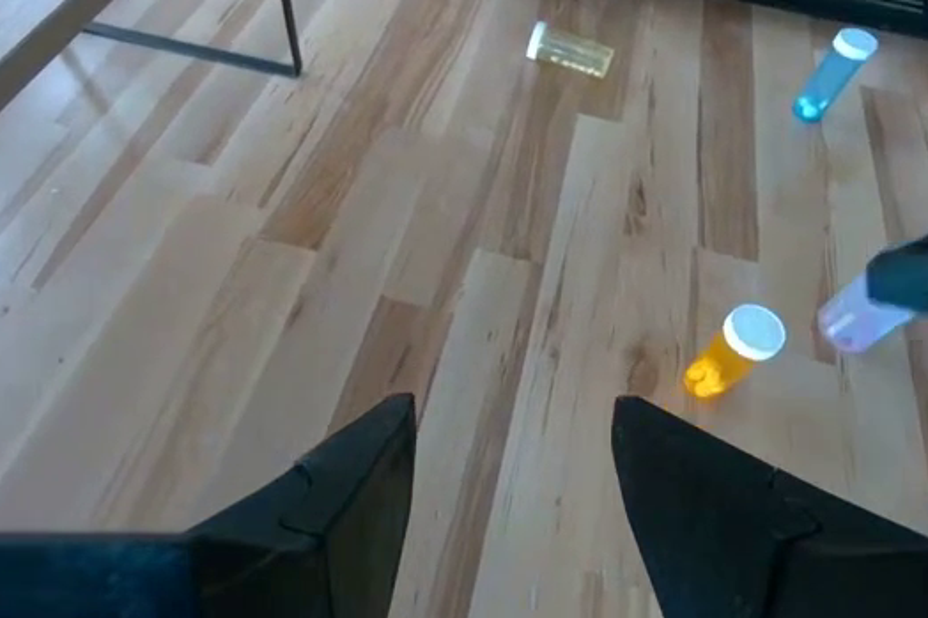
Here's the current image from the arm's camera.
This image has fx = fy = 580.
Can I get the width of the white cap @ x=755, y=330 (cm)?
I'd put it at 2.7cm.
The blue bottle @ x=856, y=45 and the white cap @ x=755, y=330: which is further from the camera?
I'd go with the blue bottle.
